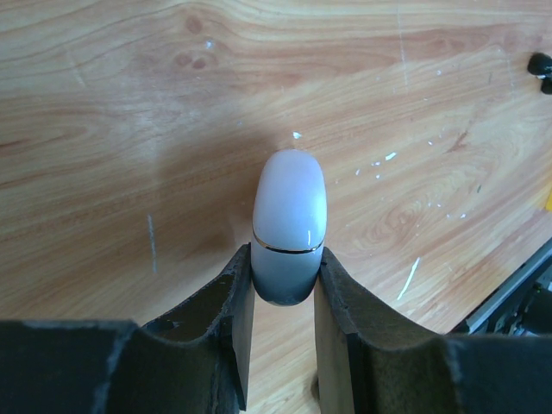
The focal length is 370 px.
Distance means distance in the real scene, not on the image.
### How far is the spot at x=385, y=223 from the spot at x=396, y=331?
approximately 155 mm

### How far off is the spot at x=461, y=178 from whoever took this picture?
approximately 261 mm

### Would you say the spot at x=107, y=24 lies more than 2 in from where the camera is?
yes

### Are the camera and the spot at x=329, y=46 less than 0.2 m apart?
yes

